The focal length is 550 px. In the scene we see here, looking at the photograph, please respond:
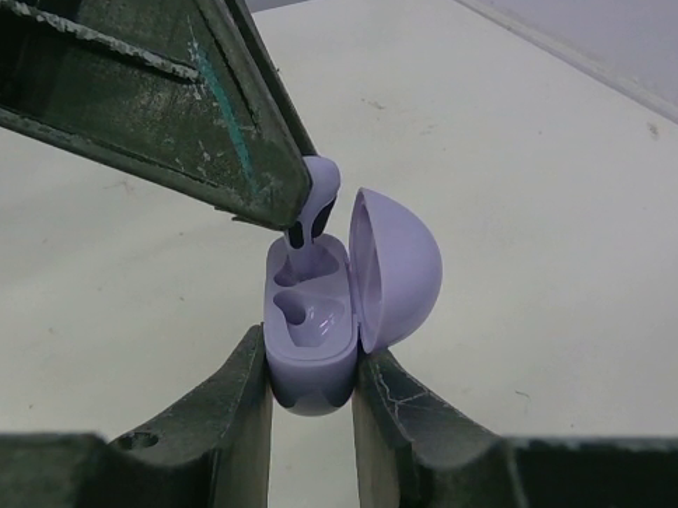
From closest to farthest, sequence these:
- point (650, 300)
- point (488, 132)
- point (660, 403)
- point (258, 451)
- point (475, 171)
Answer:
point (258, 451) → point (660, 403) → point (650, 300) → point (475, 171) → point (488, 132)

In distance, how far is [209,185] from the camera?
11.2cm

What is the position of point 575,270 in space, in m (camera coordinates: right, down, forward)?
(0.188, 0.014, 0.439)

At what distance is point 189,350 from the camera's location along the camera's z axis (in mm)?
365

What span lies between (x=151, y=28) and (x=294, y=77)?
1.751ft

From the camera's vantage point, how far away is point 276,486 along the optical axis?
30.6cm

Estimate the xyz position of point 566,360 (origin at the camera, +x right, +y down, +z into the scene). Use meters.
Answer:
(0.157, 0.074, 0.378)

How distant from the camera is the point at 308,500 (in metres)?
0.301

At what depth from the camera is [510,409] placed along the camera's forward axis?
0.350 metres

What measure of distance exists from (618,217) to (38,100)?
1.588ft

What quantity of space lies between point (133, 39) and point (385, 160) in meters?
0.423

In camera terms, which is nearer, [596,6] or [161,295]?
[161,295]

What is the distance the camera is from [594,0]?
63.4cm

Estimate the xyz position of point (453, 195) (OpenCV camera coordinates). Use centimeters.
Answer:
(10.2, -5.2, 49.6)

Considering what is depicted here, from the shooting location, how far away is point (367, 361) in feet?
0.379

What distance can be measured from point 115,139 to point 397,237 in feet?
0.207

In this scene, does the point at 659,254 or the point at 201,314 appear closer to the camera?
the point at 201,314

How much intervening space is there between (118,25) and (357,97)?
1.670 feet

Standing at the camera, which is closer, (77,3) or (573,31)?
(77,3)

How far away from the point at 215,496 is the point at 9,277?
16.27 inches

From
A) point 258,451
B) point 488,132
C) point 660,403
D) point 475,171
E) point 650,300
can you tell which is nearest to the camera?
point 258,451

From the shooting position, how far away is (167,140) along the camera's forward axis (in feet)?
0.371

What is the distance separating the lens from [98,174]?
48.7cm
